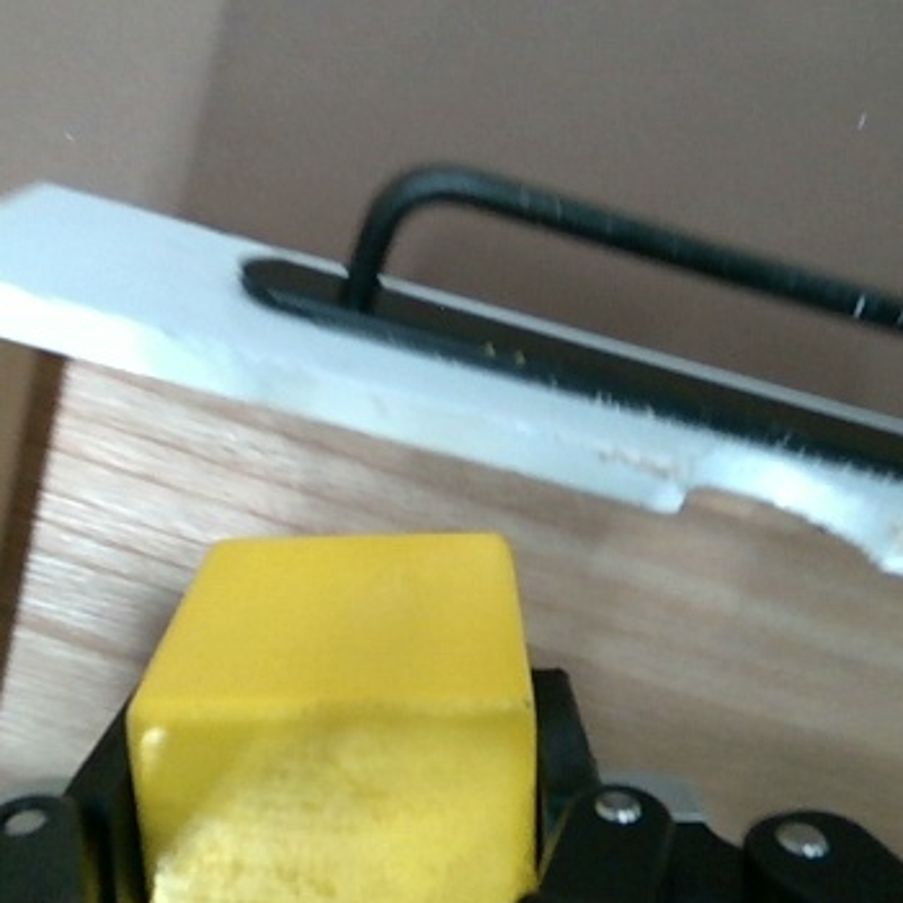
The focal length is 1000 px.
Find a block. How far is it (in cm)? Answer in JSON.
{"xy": [328, 721], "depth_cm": 12.0}
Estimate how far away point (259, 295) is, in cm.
19.0
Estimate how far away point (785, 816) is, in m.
0.110
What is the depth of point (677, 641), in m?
0.269
